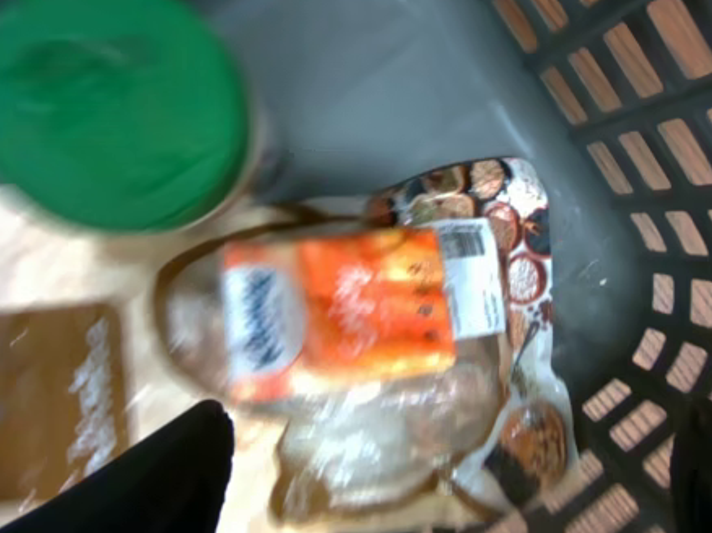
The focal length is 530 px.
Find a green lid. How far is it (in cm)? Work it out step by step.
Position in the image: (101, 95)
Endpoints: (40, 205), (180, 3)
Size in pixels = √((180 - 40)² + (205 - 3)²) = 246 px
Real size ≈ 6.2 cm
Depth = focal length · real size / size in pixels = 530 · 6.2 / 246 = 13.4 cm
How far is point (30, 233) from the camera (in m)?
0.186
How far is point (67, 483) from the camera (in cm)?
18.4
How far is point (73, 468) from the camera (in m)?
0.184
